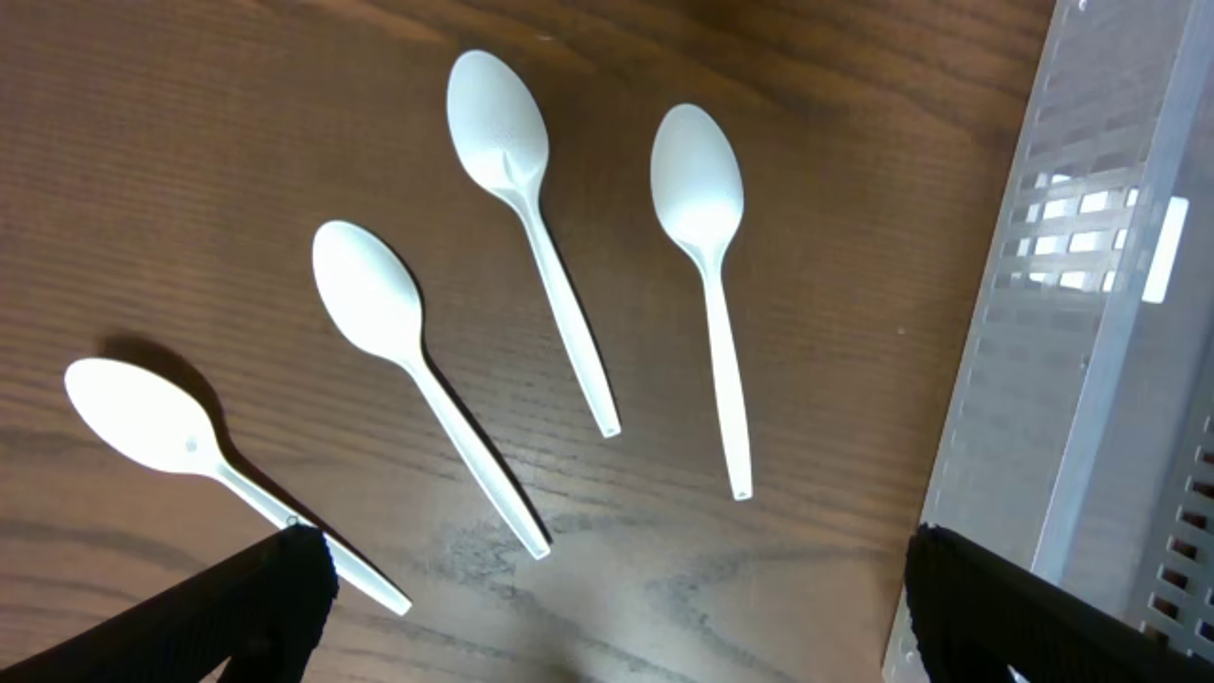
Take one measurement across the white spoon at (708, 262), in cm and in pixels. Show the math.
Physical size ≈ 17.0 cm
Opposite edges: (682, 104), (748, 497)
Size in the image = √((748 - 682)² + (497 - 104)²) = 399 px
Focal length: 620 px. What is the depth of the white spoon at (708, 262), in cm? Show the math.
Depth = focal length · physical size / size in the image = 620 · 17.0 / 399 = 26.4 cm
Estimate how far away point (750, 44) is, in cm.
25.2
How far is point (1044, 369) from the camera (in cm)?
21.2
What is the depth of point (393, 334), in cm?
25.9
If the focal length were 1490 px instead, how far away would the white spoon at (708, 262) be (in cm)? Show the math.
Depth = focal length · physical size / size in the image = 1490 · 17.0 / 399 = 63.5 cm
